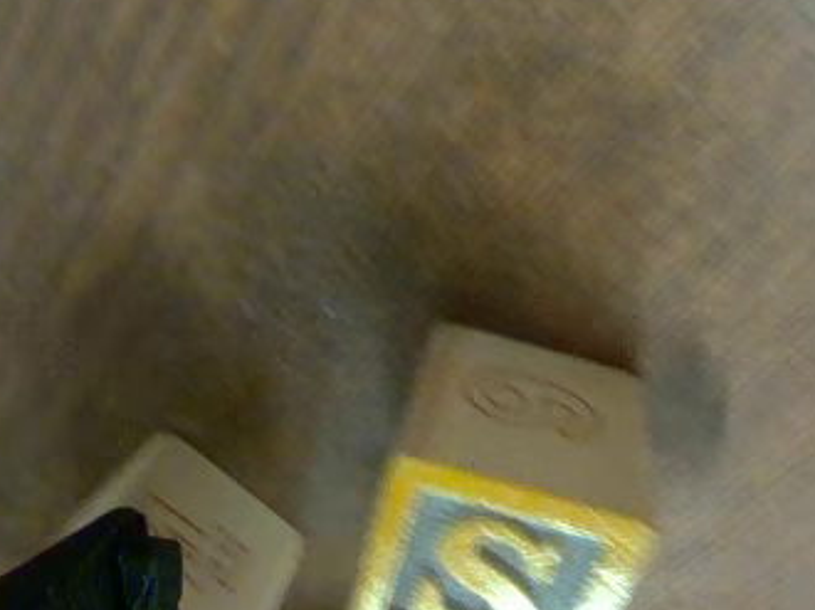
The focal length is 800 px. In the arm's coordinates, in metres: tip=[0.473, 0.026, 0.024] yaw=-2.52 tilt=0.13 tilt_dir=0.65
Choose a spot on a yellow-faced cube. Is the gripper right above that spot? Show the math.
Yellow-faced cube: pixel (509, 542)
Going straight down, the gripper lands at: (465, 558)
Offset right in the picture: about 0.005 m
Offset up in the picture: about 0.003 m
Picture right, in the arm's axes = (cos(yaw), sin(yaw)) = (cos(-2.52), sin(-2.52)) = (-0.813, -0.582)
Picture up, in the arm's axes = (-sin(yaw), cos(yaw)) = (0.582, -0.813)
Move = offset right * picture right + offset up * picture up = 0.005 * (-0.813, -0.582) + 0.003 * (0.582, -0.813) = (-0.002, -0.005) m
Goal = tip + move = (0.473, 0.026) + (-0.002, -0.005) = (0.471, 0.021) m
Length of the move = sqrt((-0.002)^2 + (-0.005)^2) = 0.005 m
Lined up (within 0.02 m)? 0.005 < 0.02, so yes
